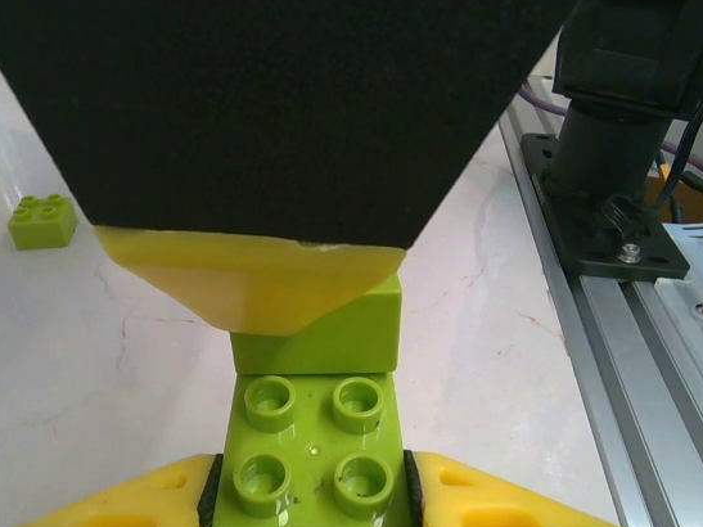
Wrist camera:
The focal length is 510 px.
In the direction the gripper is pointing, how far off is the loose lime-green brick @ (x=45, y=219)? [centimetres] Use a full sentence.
Moving straight along its axis, the tool tip reaches the level of the loose lime-green brick @ (x=45, y=219) after 23.3 cm.

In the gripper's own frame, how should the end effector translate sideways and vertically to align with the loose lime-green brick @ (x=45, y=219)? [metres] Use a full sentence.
The alignment correction needed for the loose lime-green brick @ (x=45, y=219) in the gripper's own frame is 0.165 m to the left and 0.021 m down.

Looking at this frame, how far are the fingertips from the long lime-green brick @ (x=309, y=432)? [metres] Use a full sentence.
From the fingertips, the distance to the long lime-green brick @ (x=309, y=432) comes to 0.011 m.

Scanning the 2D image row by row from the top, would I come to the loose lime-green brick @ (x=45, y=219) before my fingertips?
Yes.

